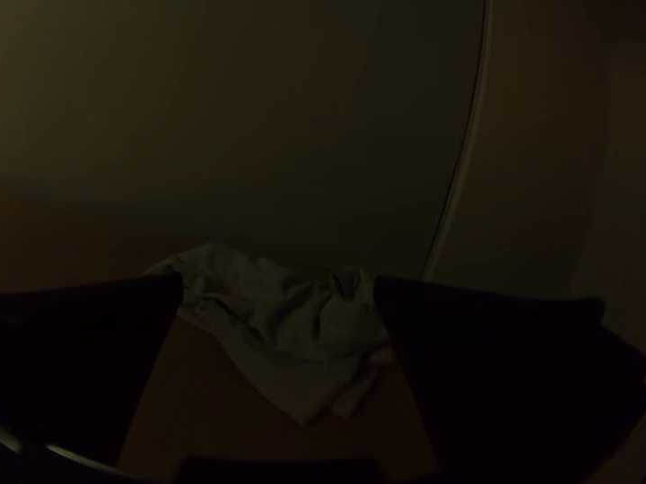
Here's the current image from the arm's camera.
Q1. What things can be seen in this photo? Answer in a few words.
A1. A crumpled cloth, a brown surface, dark gripper fingers

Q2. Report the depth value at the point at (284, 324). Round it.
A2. 33 centimeters

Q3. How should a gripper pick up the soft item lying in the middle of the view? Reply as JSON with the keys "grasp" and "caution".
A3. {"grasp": "pinch a raised fold and lift slowly", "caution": "it is limp and may snag or drag as it is lifted"}

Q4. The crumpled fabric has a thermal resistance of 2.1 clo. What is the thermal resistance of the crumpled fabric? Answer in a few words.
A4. 2.1 clo

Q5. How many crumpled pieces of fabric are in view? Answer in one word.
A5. One

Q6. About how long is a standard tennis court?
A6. A standard tennis court is about 23.8 metres long.

